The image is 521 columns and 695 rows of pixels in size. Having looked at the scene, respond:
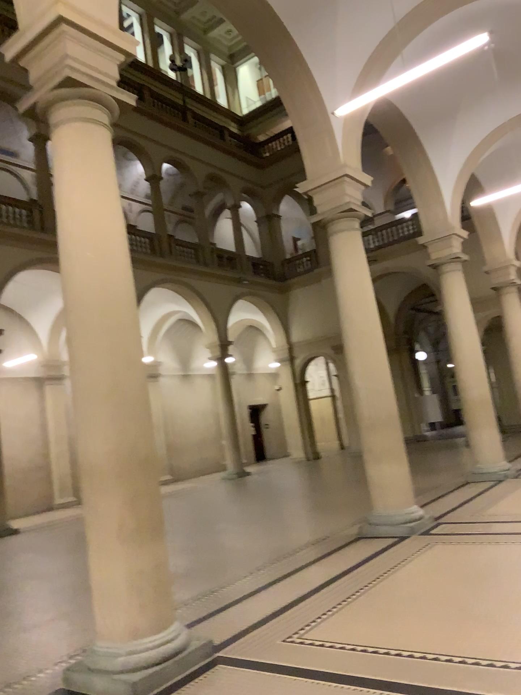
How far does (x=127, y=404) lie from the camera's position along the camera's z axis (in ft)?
13.2

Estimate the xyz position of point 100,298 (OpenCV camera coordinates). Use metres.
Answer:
(-1.12, -0.29, 4.06)

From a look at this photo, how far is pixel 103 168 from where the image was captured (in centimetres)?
428

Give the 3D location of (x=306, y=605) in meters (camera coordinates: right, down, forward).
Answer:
(0.38, 2.10, 4.59)

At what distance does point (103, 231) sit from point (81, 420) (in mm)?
1363

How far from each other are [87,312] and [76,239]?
1.84 ft

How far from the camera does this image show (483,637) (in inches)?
141

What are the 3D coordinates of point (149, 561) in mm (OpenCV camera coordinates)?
(-730, 1472, 3838)

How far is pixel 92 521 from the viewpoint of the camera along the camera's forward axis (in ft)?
12.7

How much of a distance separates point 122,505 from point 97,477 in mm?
247

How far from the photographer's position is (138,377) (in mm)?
4109

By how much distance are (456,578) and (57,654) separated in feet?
10.4

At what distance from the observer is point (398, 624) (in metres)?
3.96

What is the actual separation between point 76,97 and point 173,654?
13.2ft

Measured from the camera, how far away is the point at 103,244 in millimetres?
4160

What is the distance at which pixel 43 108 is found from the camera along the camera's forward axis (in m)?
4.40

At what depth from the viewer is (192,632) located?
14.0 ft
